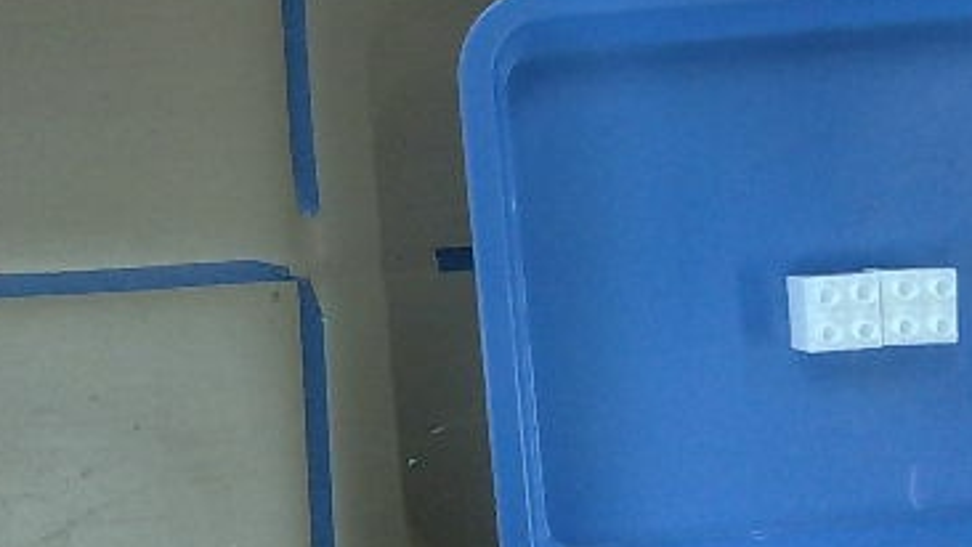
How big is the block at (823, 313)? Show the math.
Physical size ≈ 3.7 cm
Opposite edges: (789, 316), (879, 309)
Size in the image = √((879 - 789)² + (316 - 309)²) = 90 px
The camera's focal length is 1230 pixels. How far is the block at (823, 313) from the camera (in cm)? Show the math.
Distance from the camera = focal length · physical size / size in the image = 1230 · 3.7 / 90 = 50.6 cm
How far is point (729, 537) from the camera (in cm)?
53.7
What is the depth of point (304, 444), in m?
0.53
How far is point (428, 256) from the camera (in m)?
0.53
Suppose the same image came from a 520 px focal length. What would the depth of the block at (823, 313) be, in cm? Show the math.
Distance from the camera = focal length · physical size / size in the image = 520 · 3.7 / 90 = 21.4 cm
